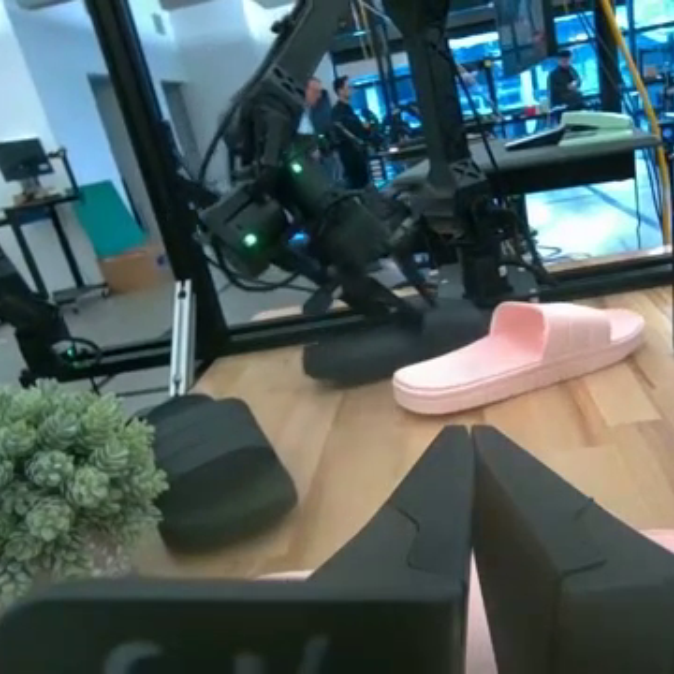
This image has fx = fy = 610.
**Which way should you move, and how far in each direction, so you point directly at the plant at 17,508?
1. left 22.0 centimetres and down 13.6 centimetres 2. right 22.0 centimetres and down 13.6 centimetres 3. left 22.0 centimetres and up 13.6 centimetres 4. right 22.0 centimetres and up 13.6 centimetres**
1. left 22.0 centimetres and down 13.6 centimetres

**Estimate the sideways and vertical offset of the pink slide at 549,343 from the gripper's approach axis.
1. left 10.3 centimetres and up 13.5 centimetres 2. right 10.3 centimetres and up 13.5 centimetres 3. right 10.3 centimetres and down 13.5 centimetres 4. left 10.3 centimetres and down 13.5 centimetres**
3. right 10.3 centimetres and down 13.5 centimetres

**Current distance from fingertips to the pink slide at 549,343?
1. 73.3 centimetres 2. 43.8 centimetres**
2. 43.8 centimetres

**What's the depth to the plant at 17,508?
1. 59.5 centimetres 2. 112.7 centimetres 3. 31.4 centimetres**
3. 31.4 centimetres

